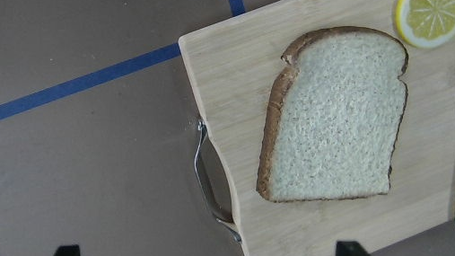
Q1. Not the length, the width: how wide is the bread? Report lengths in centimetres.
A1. About 10.4 cm, judging by the image.

